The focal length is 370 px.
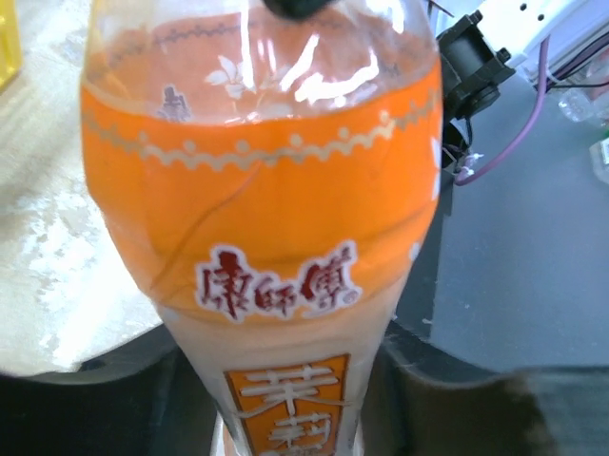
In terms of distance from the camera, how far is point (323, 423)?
88 millimetres

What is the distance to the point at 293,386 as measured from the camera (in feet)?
0.242

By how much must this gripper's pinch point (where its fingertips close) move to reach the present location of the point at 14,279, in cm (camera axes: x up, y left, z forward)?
(-1.1, 20.9, 12.1)

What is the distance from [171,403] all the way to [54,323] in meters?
0.252

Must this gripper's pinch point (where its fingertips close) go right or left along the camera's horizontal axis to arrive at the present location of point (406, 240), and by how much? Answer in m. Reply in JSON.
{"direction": "right", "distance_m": 0.024}

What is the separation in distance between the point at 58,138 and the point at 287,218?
350mm

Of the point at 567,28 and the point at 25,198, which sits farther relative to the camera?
the point at 567,28

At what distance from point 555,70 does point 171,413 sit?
0.808 m

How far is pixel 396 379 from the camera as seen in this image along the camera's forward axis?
7.2cm

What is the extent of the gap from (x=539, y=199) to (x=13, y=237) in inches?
25.29

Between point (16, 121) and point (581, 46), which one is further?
point (581, 46)

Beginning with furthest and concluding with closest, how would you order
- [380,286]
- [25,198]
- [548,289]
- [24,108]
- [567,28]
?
1. [567,28]
2. [548,289]
3. [24,108]
4. [25,198]
5. [380,286]

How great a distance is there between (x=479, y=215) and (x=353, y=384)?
468mm

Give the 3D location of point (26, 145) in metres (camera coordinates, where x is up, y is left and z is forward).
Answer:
(0.071, 0.236, 0.304)

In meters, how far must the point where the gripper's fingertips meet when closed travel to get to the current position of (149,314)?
0.198

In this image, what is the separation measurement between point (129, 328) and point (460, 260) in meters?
0.364

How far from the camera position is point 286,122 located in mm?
47

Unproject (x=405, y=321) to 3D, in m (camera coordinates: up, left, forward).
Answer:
(-0.095, -0.099, 0.386)

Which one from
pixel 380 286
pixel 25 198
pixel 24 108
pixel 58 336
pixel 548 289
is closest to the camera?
pixel 380 286

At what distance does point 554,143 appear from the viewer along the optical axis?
0.635m

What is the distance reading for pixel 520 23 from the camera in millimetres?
343

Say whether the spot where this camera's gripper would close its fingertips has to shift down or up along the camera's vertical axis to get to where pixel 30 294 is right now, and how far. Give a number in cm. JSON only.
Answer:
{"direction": "down", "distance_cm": 2.2}

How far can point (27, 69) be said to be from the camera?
1.067 ft

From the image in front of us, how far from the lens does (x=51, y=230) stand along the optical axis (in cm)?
29.0

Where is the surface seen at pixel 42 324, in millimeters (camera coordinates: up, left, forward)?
(-68, 196, 267)

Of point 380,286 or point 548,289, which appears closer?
point 380,286

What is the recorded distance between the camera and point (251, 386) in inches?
2.87
